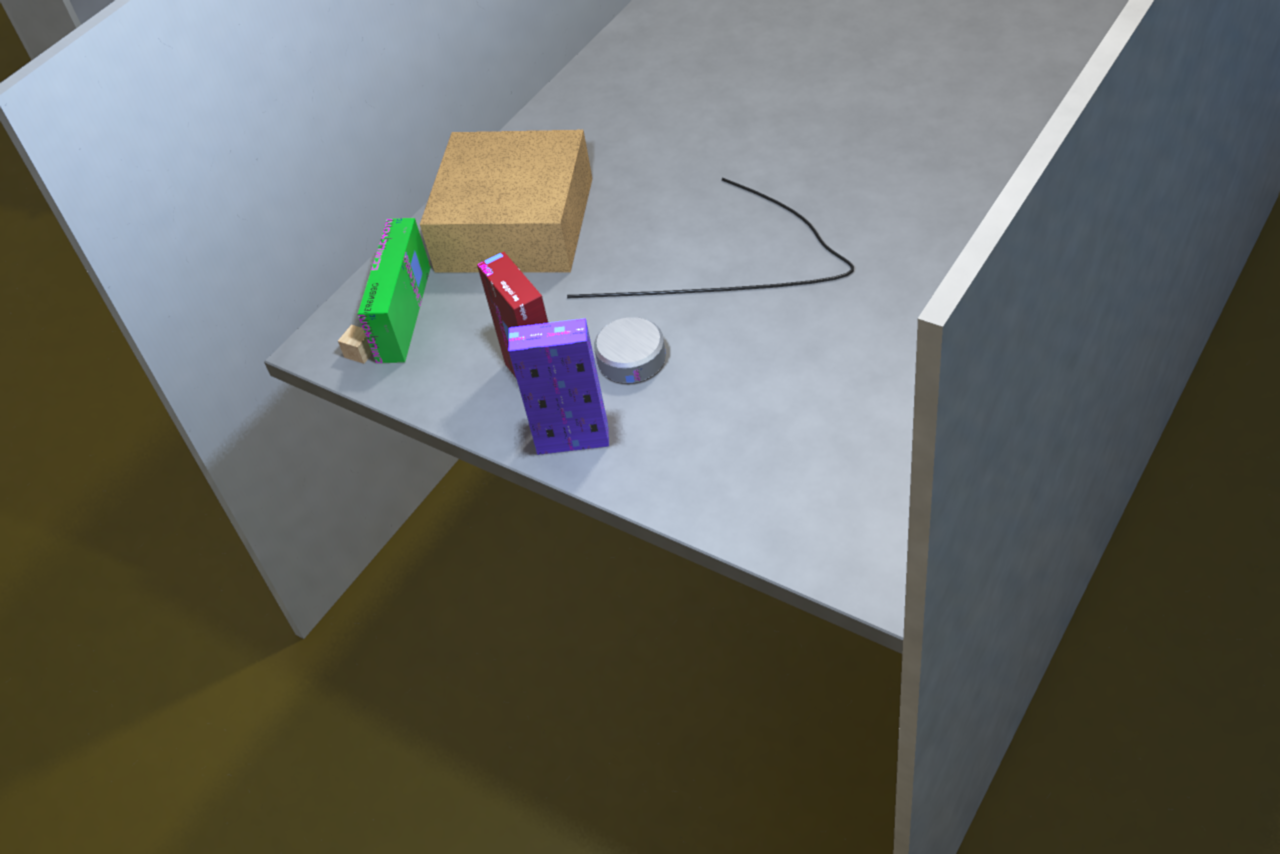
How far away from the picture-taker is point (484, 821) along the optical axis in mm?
2230

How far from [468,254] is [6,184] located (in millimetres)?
2317

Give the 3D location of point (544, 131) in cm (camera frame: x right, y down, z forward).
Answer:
(-13.0, -40.2, 185.8)

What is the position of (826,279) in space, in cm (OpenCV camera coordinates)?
(23.5, -18.6, 172.0)

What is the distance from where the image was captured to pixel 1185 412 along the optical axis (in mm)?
2606

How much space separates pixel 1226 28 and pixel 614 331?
2.688 ft

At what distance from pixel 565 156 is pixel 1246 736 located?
1406 millimetres

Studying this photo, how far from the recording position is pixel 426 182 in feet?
7.747

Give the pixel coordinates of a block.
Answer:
(355, 345)

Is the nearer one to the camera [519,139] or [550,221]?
[550,221]

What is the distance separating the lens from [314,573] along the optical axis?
8.101 feet

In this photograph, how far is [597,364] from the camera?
1.666 meters

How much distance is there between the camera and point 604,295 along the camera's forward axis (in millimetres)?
1751

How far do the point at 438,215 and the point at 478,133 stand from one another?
17.1 centimetres

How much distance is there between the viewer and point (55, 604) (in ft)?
8.637

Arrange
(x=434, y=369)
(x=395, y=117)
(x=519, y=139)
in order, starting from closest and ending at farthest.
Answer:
(x=434, y=369) < (x=519, y=139) < (x=395, y=117)

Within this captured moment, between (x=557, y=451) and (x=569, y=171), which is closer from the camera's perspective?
(x=557, y=451)

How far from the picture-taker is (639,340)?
1645 millimetres
